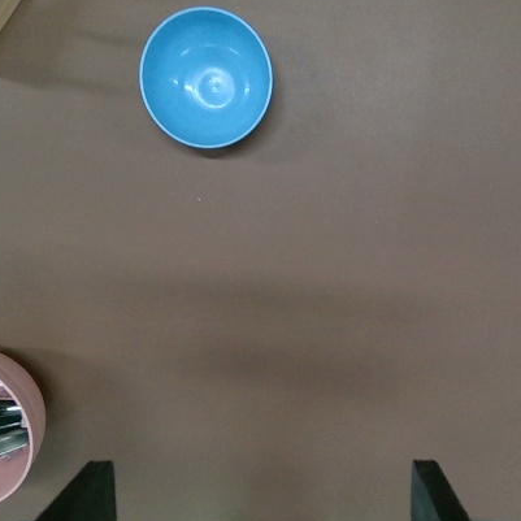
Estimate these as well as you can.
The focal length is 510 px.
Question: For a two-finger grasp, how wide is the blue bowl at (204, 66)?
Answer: Approximately 13.4 cm.

